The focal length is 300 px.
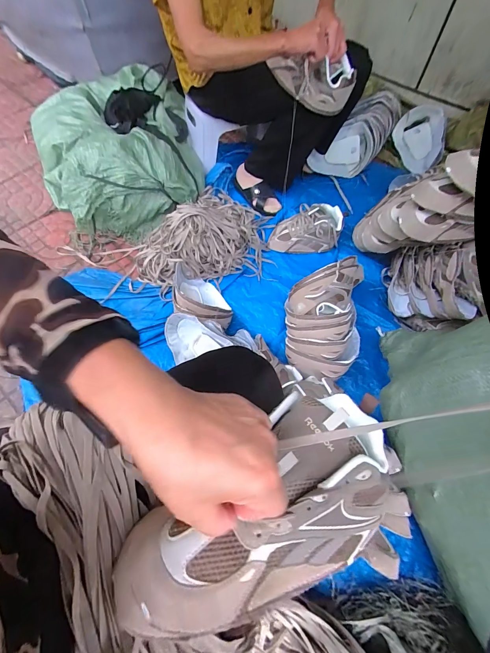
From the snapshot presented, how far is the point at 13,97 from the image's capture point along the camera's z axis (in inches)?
59.97

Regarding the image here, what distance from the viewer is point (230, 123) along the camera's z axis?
95.8 cm

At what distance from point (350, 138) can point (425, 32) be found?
1.318 ft

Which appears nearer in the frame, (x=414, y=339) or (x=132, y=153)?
(x=414, y=339)

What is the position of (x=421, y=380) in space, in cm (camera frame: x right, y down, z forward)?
(32.9, 10.1, 55.2)

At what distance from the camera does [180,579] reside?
21.1cm

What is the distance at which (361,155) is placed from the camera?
1.132 metres

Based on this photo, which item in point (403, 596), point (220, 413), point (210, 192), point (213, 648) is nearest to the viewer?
point (220, 413)

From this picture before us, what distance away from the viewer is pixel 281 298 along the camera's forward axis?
35.91 inches

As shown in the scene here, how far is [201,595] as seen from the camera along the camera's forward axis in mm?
211

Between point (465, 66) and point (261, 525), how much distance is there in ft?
4.970

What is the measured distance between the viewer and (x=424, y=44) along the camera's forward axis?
105.0 cm

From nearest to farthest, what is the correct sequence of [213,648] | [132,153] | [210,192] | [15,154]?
[213,648], [132,153], [210,192], [15,154]

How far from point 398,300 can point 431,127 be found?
76.6cm

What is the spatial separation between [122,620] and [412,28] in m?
1.659

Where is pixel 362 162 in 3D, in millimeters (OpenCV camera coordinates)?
(451, -630, 1140)

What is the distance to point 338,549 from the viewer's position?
25.3cm

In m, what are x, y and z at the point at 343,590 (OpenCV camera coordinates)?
(0.197, 0.530, 0.595)

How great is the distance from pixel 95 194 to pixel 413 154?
1.162m

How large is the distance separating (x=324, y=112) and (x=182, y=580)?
1.007 meters

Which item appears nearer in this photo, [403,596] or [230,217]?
[403,596]

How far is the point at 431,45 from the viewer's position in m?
1.047

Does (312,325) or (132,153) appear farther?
(132,153)
